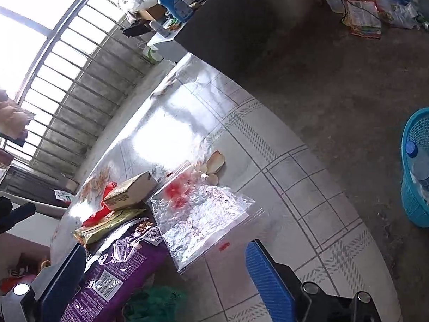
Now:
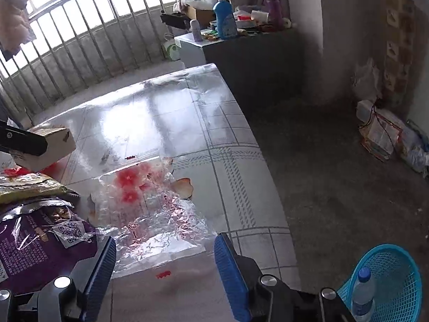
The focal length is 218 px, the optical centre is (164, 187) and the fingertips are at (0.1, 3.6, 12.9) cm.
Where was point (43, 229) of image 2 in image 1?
[135, 242]
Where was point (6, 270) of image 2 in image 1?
[120, 279]
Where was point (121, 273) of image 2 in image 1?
[193, 257]
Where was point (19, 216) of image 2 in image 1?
[113, 242]
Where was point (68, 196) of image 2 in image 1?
[142, 214]
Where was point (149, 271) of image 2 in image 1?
[212, 247]
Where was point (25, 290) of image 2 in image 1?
[139, 284]
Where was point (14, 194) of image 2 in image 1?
[102, 231]
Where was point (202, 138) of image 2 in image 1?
[212, 116]
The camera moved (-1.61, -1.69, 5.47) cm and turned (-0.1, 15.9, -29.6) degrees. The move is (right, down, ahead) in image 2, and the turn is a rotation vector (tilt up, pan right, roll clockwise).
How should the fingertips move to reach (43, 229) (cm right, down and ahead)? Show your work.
Same point in image 1: (135, 242)
Lens distortion: too large to triangulate
Depth by eye: about 15.9 cm
Right of the camera: about -10.1 cm
Down from the camera: about 3.5 cm
From the fingertips = (right, down, depth) - fingertips = (-10.1, 3.5, 15.9) - (0.1, 3.6, 12.9) = (-10.2, -0.1, 3.0) cm
Between the fingers? no
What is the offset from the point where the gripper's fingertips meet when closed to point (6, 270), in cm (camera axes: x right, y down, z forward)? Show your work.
Same point in image 1: (120, 279)
Lens distortion: too large to triangulate
Depth by eye: about 12.2 cm
Right of the camera: about -11.7 cm
Down from the camera: about 6.2 cm
From the fingertips = (right, down, depth) - fingertips = (-11.7, 6.2, 12.2) - (0.1, 3.6, 12.9) = (-11.8, 2.6, -0.7) cm
Between the fingers? no
